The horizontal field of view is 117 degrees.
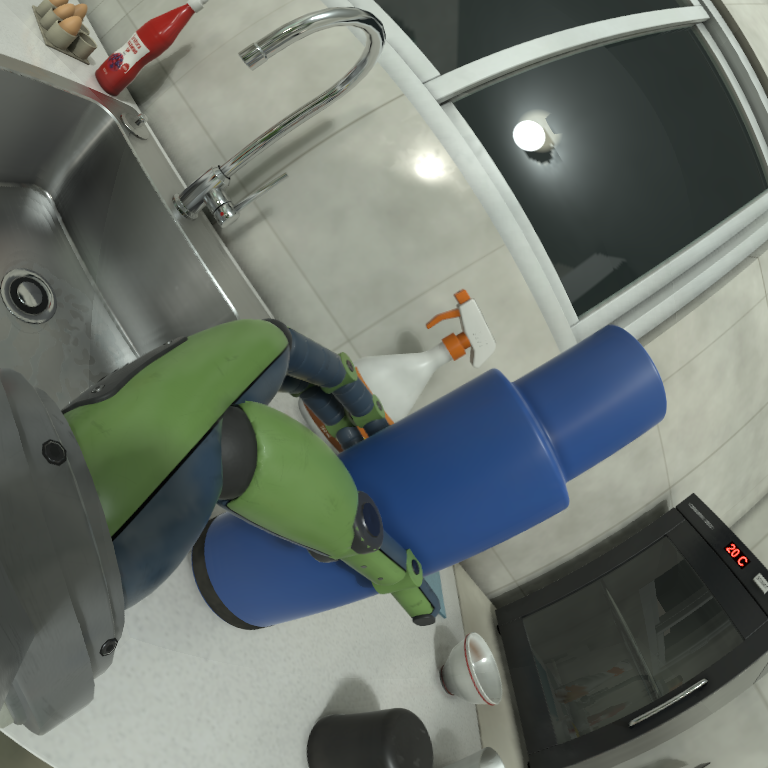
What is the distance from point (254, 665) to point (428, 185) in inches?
24.46

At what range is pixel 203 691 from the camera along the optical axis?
0.149m

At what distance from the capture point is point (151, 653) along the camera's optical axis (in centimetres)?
14.0

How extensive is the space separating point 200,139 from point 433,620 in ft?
2.349

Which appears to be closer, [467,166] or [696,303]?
[467,166]

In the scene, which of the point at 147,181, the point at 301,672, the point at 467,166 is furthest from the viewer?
the point at 467,166

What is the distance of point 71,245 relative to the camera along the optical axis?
414mm

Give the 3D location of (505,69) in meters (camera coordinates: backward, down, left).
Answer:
(-0.486, -0.569, -0.220)

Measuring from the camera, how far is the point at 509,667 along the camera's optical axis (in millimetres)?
584

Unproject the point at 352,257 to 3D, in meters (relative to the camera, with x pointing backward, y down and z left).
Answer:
(-0.567, -0.199, 0.050)

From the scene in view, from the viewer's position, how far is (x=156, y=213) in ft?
1.377

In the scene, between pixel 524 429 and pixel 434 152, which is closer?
pixel 524 429

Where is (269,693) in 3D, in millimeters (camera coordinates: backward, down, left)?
(-186, 211, 78)

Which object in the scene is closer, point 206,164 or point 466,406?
point 466,406

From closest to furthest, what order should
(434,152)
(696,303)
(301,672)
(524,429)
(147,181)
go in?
(524,429) < (301,672) < (147,181) < (434,152) < (696,303)

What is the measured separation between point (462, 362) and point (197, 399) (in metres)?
0.578

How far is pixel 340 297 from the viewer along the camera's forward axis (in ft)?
1.931

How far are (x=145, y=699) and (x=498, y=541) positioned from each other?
0.199 metres

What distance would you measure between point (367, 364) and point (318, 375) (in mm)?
318

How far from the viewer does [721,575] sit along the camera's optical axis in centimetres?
44.0

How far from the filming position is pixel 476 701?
33.7 centimetres

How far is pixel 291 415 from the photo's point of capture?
466 mm

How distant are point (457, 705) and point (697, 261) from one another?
977 mm
